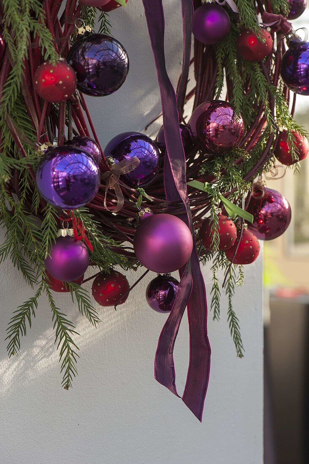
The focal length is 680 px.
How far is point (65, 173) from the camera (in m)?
0.631
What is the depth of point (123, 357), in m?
0.934
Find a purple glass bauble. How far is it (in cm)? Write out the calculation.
Position in the image: (68, 177)
Opposite edges: (45, 154), (89, 200)
Size in pixels = √((89 - 45)² + (200 - 154)²) = 64 px
Real size ≈ 6.0 cm
Depth = focal length × real size / size in pixels = 680 × 6.0 / 64 = 63.8 cm
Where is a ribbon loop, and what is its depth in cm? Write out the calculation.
Position in the image: (115, 179)
Opposite edges: (107, 210), (125, 159)
Size in pixels = √((125 - 107)² + (210 - 159)²) = 54 px
Real size ≈ 5.7 cm
Depth = focal length × real size / size in pixels = 680 × 5.7 / 54 = 71.8 cm
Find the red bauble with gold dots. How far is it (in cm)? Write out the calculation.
Position in the image: (55, 82)
Opposite edges: (34, 82), (75, 82)
Size in pixels = 75 - 34 = 41 px
Real size ≈ 3.9 cm
Depth = focal length × real size / size in pixels = 680 × 3.9 / 41 = 64.7 cm
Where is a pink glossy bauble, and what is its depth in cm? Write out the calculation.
Position in the image: (163, 243)
Opposite edges: (147, 217), (178, 268)
Size in pixels = √((178 - 147)² + (268 - 217)²) = 60 px
Real size ≈ 6.1 cm
Depth = focal length × real size / size in pixels = 680 × 6.1 / 60 = 69.1 cm
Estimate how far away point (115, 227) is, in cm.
76.6
